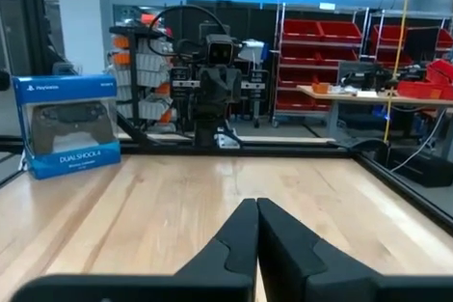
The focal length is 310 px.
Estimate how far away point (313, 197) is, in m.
0.547
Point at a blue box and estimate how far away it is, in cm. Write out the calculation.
Position in the image: (65, 102)
Edges: (64, 76), (70, 171)
Span in pixels = sqrt((70 - 64)**2 + (171 - 76)**2) = 95 px
Actual span ~ 18.2 cm
Distance from the camera = focal length * actual span / span in pixels = 310 * 18.2 / 95 = 59.4 cm
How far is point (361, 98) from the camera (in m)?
2.362
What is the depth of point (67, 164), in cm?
60.3
